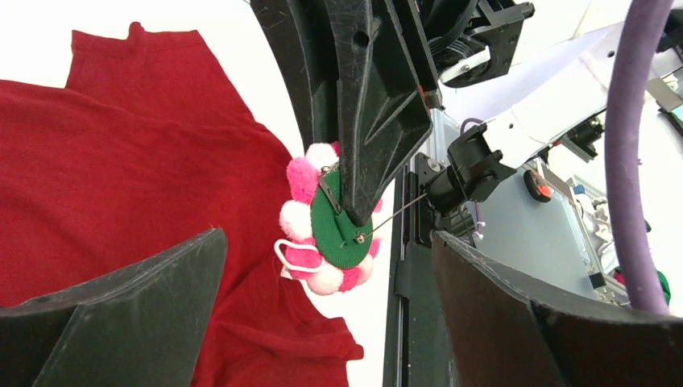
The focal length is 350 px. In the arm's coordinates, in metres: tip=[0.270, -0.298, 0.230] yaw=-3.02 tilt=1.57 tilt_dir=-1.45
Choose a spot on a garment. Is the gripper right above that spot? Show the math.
Garment: at (124, 177)
Going straight down, the gripper lands at: (327, 237)
Offset right in the picture ≈ -0.114 m
Offset up in the picture ≈ 0.143 m
Picture right, in the arm's axes = (cos(yaw), sin(yaw)) = (cos(-3.02), sin(-3.02)) = (-0.993, -0.121)
Picture up, in the arm's axes = (-sin(yaw), cos(yaw)) = (0.121, -0.993)
Move = offset right * picture right + offset up * picture up = -0.114 * (-0.993, -0.121) + 0.143 * (0.121, -0.993) = (0.131, -0.128) m
Target = tip + move = (0.270, -0.298) + (0.131, -0.128) = (0.401, -0.426) m
Length of the move = sqrt(0.131^2 + (-0.128)^2) = 0.183 m
Lined up (within 0.02 m)? 0.183 >= 0.02, so no
